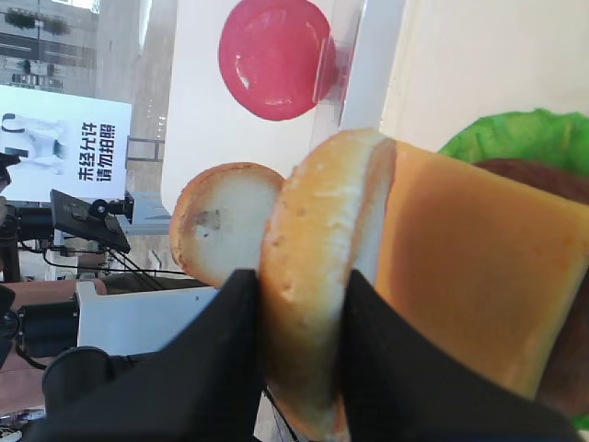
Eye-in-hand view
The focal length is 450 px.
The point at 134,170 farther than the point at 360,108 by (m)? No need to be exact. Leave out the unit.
2.7

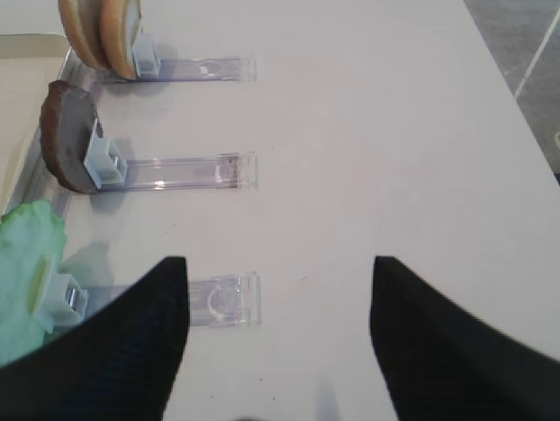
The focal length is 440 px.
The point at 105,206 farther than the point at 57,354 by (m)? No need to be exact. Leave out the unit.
0.3

